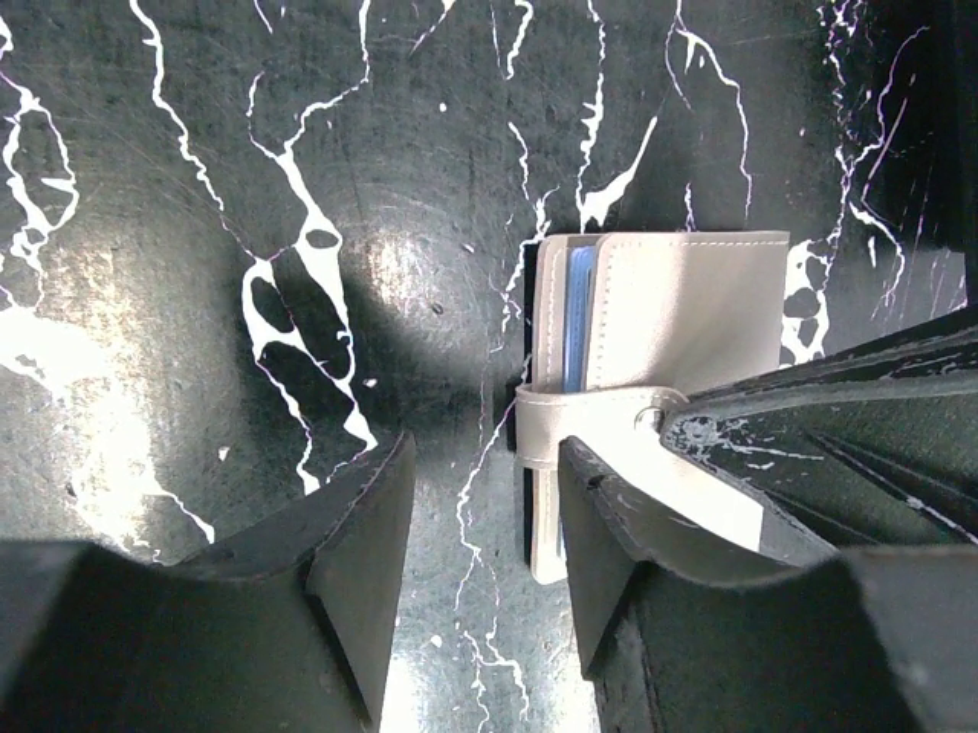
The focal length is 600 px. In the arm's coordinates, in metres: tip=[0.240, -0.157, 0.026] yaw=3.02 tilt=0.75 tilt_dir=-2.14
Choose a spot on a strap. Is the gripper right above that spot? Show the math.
Strap: pixel (537, 428)
Going straight down, the gripper lands at: (459, 428)
Offset right in the picture ≈ 0.019 m
Offset up in the picture ≈ 0.000 m
Picture right, in the arm's axes = (cos(yaw), sin(yaw)) = (cos(3.02), sin(3.02)) = (-0.993, 0.121)
Picture up, in the arm's axes = (-sin(yaw), cos(yaw)) = (-0.121, -0.993)
Move = offset right × picture right + offset up × picture up = 0.019 × (-0.993, 0.121) + 0.000 × (-0.121, -0.993) = (-0.019, 0.002) m
Target = tip + move = (0.240, -0.157) + (-0.019, 0.002) = (0.221, -0.155) m
Length of the move = √((-0.019)² + 0.002²) = 0.019 m
Lined up (within 0.02 m)? 0.019 < 0.02, so yes
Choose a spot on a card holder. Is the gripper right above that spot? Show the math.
Card holder: pixel (688, 313)
Going straight down, the gripper lands at: (459, 428)
Offset right in the picture ≈ 0.063 m
Offset up in the picture ≈ 0.032 m
Picture right, in the arm's axes = (cos(yaw), sin(yaw)) = (cos(3.02), sin(3.02)) = (-0.993, 0.121)
Picture up, in the arm's axes = (-sin(yaw), cos(yaw)) = (-0.121, -0.993)
Move = offset right × picture right + offset up × picture up = 0.063 × (-0.993, 0.121) + 0.032 × (-0.121, -0.993) = (-0.066, -0.024) m
Target = tip + move = (0.240, -0.157) + (-0.066, -0.024) = (0.174, -0.181) m
Length of the move = √((-0.066)² + (-0.024)²) = 0.070 m
Lined up (within 0.02 m)? 0.070 ≥ 0.02, so no
